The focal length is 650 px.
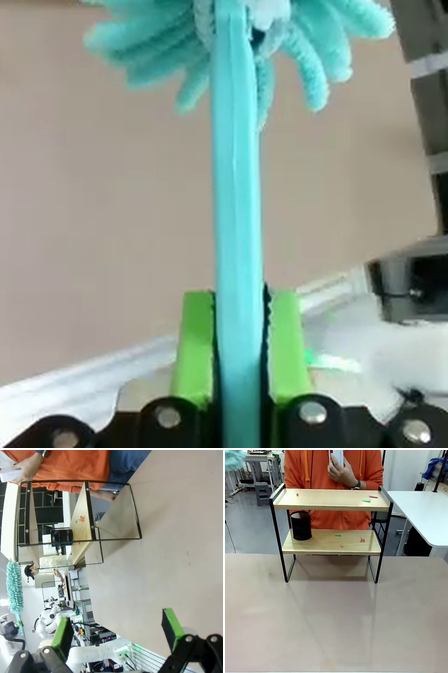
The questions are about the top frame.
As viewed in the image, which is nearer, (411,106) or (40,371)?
(40,371)

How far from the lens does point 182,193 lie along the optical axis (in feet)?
2.528

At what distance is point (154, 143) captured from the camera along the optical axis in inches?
29.60

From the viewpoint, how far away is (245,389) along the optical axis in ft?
0.417

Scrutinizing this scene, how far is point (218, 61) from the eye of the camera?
0.443ft

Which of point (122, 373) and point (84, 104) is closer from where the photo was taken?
point (84, 104)

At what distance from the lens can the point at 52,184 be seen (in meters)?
0.662

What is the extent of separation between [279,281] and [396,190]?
1.064 feet

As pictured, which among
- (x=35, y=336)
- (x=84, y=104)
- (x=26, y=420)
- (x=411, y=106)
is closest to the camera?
(x=35, y=336)

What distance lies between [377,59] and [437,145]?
2099mm

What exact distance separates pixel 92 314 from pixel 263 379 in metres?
0.573

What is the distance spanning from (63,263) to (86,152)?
12.4 centimetres

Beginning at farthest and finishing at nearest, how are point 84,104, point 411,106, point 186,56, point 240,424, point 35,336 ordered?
point 411,106 → point 84,104 → point 35,336 → point 186,56 → point 240,424

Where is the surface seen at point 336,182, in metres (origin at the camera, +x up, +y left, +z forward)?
(0.060, -0.169, 0.961)

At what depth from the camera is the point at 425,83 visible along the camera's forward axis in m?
3.033

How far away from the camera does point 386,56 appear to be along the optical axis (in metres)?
1.098

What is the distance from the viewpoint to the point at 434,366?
941 millimetres

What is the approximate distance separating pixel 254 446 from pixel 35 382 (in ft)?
2.327

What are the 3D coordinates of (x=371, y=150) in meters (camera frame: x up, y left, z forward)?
(0.115, -0.242, 1.030)

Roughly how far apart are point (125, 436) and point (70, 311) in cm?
57.7

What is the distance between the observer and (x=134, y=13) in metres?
0.148

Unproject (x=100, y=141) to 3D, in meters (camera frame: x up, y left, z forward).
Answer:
(0.091, 0.136, 0.705)
